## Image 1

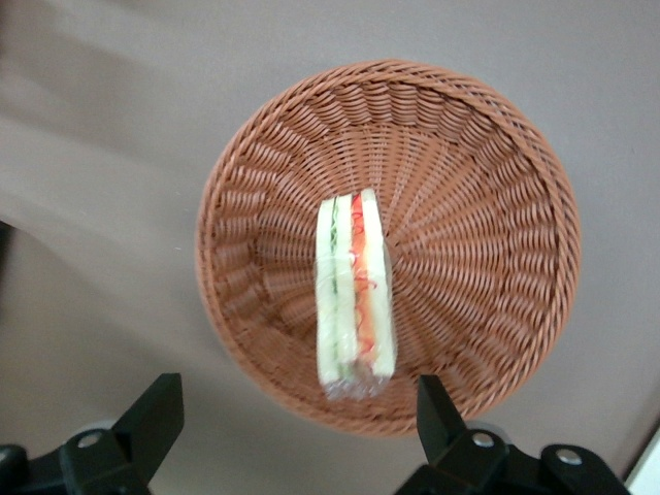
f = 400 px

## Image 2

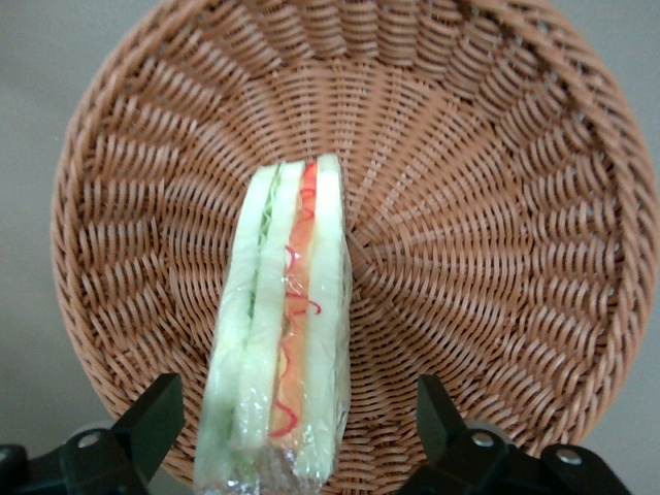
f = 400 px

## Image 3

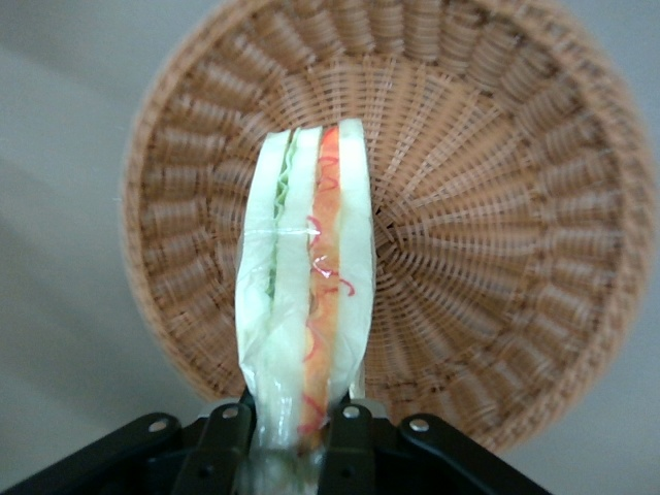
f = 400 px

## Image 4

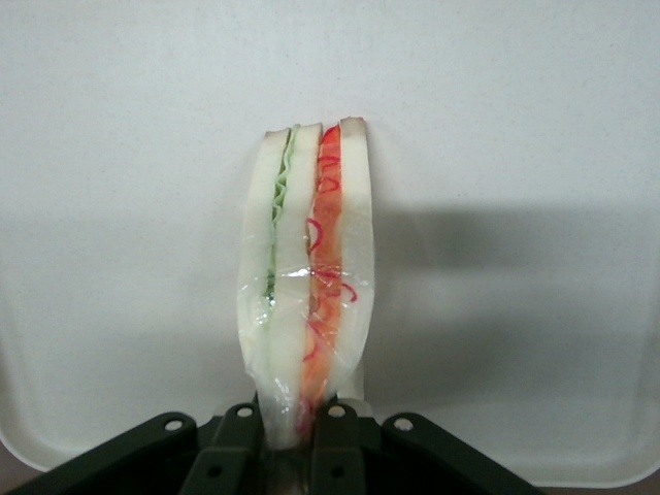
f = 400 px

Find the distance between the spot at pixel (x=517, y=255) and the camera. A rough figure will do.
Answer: about 194 mm
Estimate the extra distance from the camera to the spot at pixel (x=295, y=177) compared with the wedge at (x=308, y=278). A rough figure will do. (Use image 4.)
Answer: about 26 mm
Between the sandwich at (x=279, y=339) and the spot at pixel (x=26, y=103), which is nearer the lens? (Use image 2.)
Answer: the sandwich at (x=279, y=339)
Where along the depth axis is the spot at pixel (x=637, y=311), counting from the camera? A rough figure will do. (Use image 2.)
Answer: about 179 mm
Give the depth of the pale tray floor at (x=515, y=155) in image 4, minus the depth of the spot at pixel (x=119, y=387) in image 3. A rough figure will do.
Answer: -165 mm
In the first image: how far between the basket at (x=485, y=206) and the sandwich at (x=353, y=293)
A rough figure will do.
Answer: about 141 mm
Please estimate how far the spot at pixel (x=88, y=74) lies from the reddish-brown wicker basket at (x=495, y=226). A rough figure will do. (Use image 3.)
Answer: about 300 mm
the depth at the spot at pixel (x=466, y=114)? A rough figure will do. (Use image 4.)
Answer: about 179 mm
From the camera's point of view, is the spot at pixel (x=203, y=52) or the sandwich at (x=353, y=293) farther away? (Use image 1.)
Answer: the spot at pixel (x=203, y=52)
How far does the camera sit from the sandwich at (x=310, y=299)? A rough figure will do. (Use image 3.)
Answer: about 145 mm
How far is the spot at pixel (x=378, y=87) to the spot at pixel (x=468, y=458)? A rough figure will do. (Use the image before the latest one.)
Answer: about 207 mm
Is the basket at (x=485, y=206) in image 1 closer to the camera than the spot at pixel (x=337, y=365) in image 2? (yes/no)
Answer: no
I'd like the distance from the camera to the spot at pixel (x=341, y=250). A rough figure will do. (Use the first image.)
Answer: about 293 mm
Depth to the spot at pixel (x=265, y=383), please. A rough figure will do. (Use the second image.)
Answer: about 145 mm
